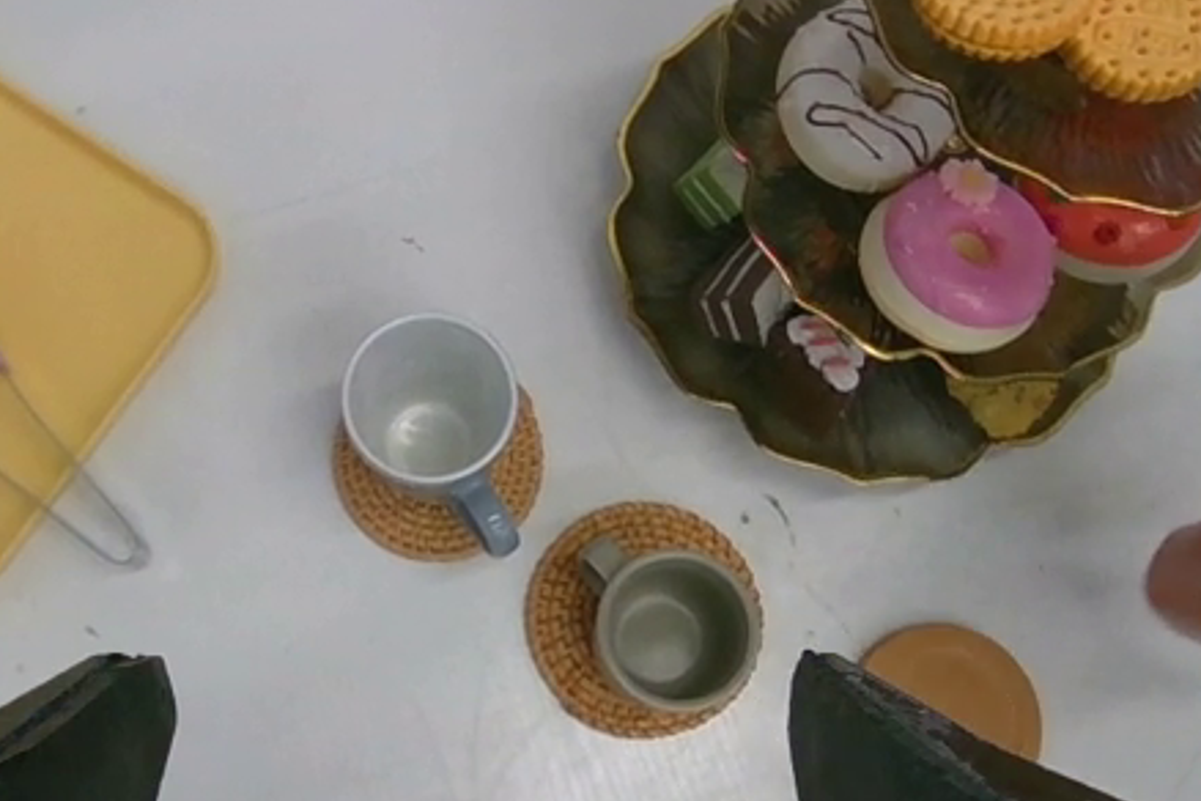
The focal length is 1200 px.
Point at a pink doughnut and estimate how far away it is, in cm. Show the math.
Location: (958, 253)
Opposite edges: (894, 196), (1026, 328)
Size in the image = sqrt((1026 - 894)^2 + (328 - 196)^2) = 187 px
Physical size ≈ 6.6 cm
Depth = focal length * physical size / size in the image = 1200 * 6.6 / 187 = 42.4 cm
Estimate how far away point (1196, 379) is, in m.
0.574
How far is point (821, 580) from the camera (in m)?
0.552
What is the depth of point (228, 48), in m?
0.591
